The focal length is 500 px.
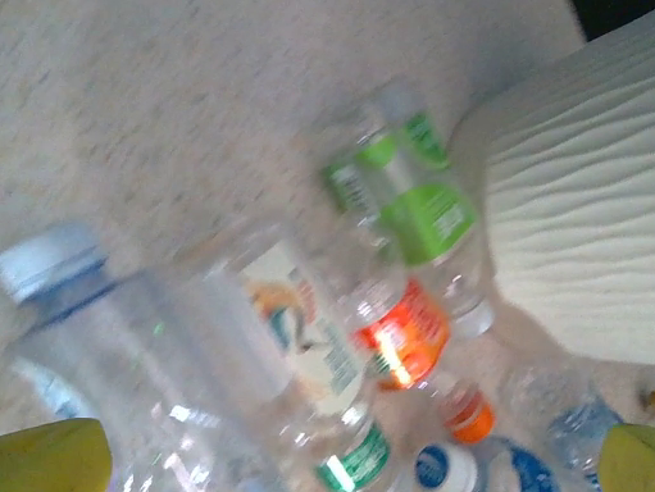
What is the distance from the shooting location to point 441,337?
26.3 cm

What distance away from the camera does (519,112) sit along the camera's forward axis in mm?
325

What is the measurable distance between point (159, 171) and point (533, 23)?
0.414 m

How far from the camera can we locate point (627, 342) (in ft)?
0.964

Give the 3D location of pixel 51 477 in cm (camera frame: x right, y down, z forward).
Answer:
(-4.3, 3.6, 7.8)

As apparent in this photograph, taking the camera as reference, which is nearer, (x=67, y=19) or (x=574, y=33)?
(x=67, y=19)

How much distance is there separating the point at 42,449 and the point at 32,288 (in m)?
0.113

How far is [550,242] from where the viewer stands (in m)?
0.290

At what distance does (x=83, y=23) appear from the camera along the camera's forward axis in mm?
234

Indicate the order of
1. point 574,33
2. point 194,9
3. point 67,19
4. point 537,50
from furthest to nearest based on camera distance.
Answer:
point 574,33 → point 537,50 → point 194,9 → point 67,19

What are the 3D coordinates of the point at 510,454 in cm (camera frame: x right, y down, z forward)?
(10.9, 12.4, 28.8)

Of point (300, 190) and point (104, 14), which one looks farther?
point (300, 190)

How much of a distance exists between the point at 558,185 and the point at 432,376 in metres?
0.131

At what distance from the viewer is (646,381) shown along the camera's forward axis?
0.527m

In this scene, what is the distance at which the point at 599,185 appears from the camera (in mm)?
262

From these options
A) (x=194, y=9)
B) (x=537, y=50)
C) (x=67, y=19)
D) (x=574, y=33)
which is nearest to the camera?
(x=67, y=19)

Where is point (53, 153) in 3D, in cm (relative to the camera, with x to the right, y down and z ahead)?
(-11.7, -4.0, 21.8)

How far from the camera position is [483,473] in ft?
0.906

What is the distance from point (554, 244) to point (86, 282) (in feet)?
0.803

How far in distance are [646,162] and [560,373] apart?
0.178m

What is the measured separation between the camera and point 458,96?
39.4 cm

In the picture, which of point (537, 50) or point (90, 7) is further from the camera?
point (537, 50)

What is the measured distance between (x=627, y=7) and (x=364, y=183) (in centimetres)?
43.8
